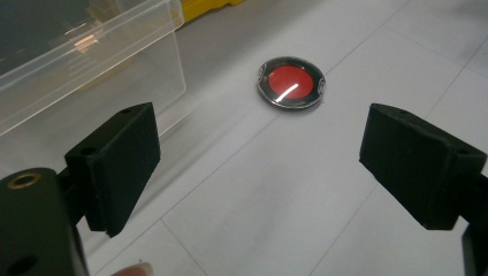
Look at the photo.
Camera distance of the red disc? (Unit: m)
0.227 m
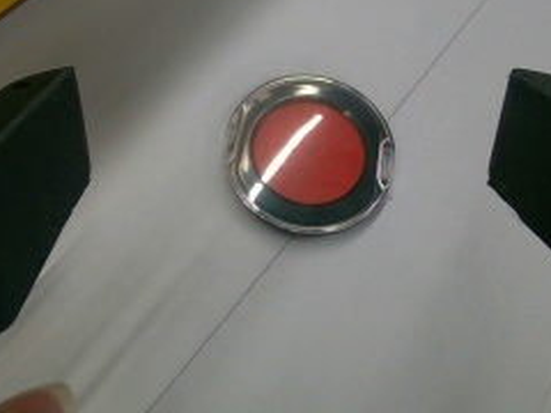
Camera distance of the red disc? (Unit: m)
0.182 m
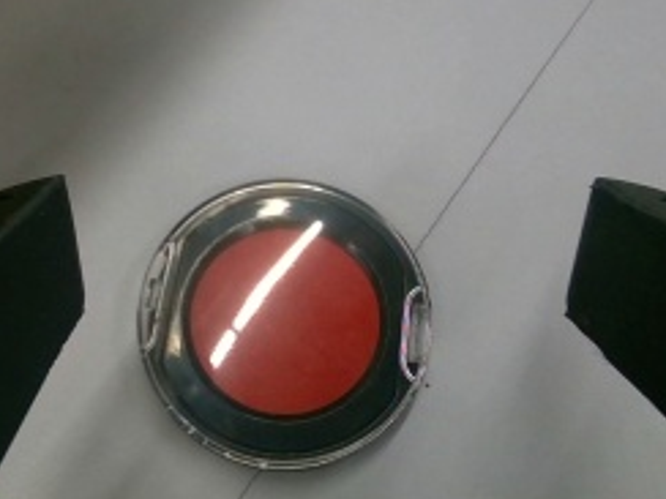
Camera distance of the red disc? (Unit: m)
0.127 m
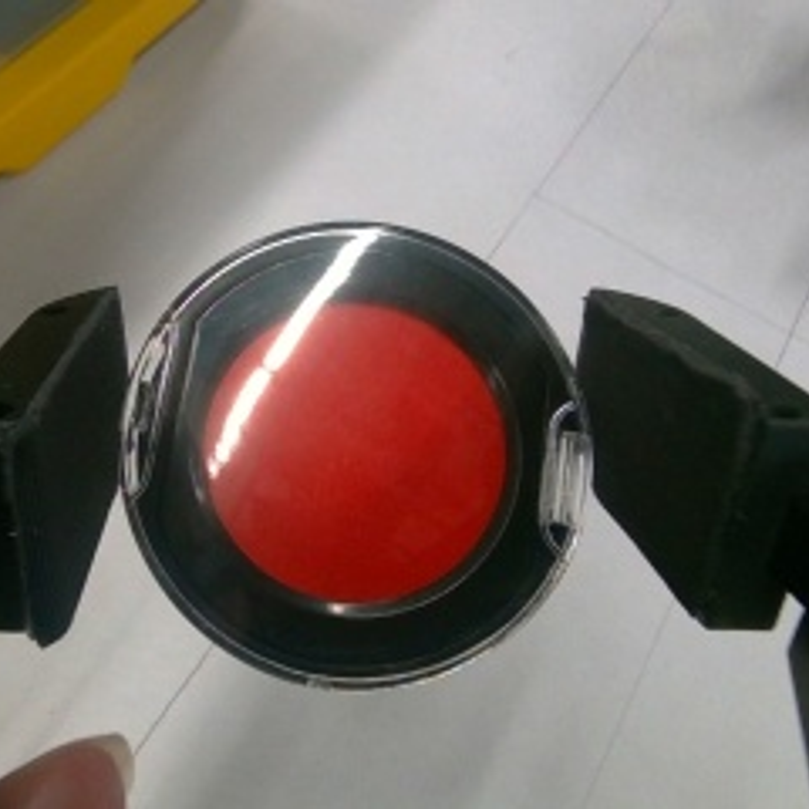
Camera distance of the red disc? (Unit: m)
0.089 m
